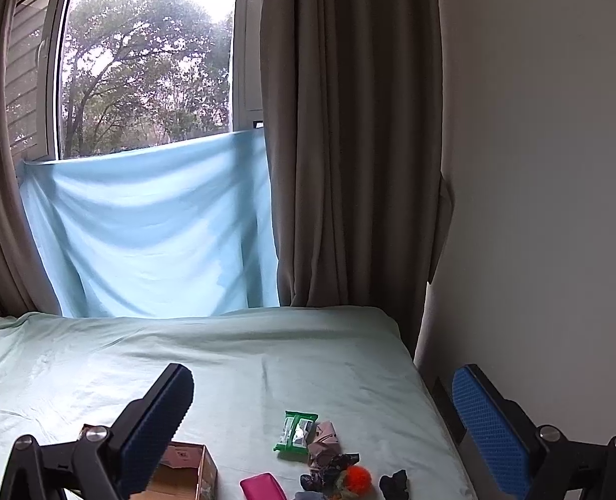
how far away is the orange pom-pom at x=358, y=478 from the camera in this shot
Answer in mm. 440 millimeters.
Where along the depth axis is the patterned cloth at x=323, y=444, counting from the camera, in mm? 526 millimeters.
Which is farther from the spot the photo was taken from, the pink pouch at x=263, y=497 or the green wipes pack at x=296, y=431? The green wipes pack.
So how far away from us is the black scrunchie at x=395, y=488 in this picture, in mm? 435 millimeters.
